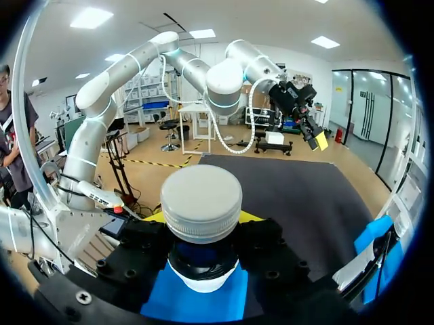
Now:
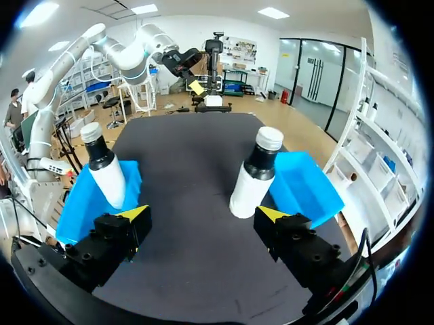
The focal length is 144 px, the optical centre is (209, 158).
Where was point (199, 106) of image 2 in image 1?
[261, 142]
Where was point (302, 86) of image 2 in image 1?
[353, 122]
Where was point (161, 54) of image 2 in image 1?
[270, 83]
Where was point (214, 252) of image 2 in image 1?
out of view
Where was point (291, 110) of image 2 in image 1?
[345, 150]
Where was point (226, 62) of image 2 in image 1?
hidden
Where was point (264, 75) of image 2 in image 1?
[320, 111]
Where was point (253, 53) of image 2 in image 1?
hidden
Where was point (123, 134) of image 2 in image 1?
hidden
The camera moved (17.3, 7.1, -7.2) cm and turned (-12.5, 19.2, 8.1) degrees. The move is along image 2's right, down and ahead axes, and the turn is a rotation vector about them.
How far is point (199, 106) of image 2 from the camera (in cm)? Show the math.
In image 1: (261, 142)
Lens distortion: small
Corrected for the turn = (261, 142) rotated by (12.5, -19.2, -8.1) degrees = (207, 107)
Parallax in x = 207 - 199 = 8 px, too small to triangulate
Depth ~ 242.9 cm
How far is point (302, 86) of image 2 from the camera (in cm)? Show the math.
In image 1: (353, 122)
Lens distortion: too large to triangulate
Depth ~ 318.0 cm
